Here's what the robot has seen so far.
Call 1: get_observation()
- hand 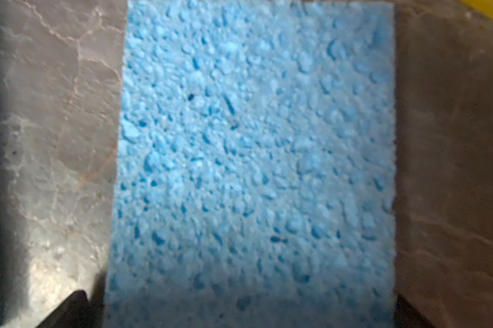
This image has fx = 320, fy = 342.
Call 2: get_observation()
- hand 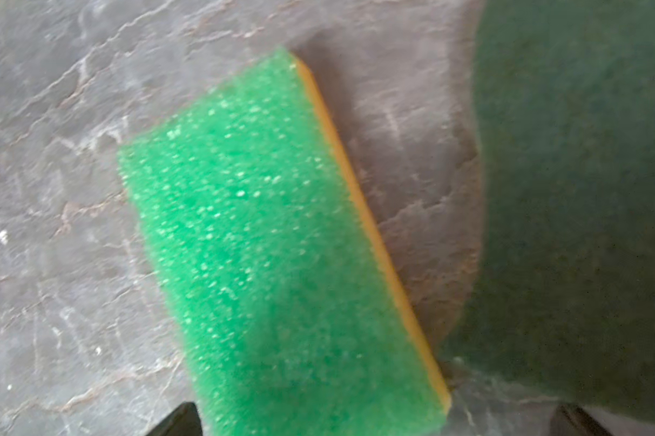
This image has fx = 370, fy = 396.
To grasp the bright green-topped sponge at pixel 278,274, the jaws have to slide left.
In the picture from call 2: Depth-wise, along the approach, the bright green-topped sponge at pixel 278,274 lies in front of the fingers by 27 millimeters.
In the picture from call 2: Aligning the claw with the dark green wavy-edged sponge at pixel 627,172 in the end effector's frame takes 78 millimeters right and 50 millimeters up.
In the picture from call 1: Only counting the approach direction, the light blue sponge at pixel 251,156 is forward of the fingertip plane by 11 millimeters.
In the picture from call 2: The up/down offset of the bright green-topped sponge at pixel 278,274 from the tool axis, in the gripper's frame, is 26 millimeters up.
